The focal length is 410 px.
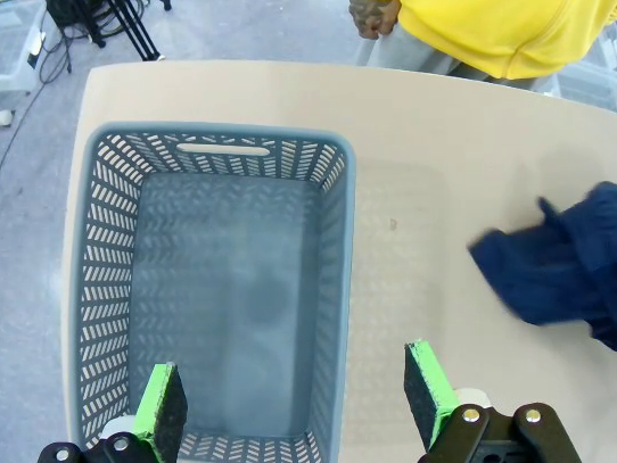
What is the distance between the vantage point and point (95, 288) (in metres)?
0.327

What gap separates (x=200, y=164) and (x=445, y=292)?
0.977 feet

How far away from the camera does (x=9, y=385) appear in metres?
1.196

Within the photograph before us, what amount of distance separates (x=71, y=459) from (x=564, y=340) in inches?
21.22

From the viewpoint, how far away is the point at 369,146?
453 mm

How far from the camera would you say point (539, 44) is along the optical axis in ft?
1.641

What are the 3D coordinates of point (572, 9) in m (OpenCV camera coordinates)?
(0.361, -0.305, 0.421)

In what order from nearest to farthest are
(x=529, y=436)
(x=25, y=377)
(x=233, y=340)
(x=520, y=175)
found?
(x=529, y=436), (x=233, y=340), (x=520, y=175), (x=25, y=377)

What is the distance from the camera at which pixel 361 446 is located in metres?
0.415

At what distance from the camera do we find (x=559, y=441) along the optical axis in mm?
75

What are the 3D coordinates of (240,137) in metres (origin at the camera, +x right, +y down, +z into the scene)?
(-0.054, -0.076, 0.323)

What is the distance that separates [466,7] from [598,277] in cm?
38.6

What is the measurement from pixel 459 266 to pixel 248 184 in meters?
0.251

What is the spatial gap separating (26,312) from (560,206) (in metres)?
1.591

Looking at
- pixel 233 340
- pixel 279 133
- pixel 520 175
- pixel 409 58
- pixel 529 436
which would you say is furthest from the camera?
pixel 409 58

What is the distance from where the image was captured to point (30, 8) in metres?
1.218

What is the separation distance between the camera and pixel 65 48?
1.337 metres

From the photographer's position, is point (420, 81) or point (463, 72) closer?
point (420, 81)

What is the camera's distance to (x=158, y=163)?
402 mm

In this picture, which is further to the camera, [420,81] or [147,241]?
[420,81]

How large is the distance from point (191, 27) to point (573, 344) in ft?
4.966

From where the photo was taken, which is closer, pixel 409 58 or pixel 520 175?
pixel 520 175

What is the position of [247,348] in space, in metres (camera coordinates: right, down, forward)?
(-0.064, 0.123, 0.416)
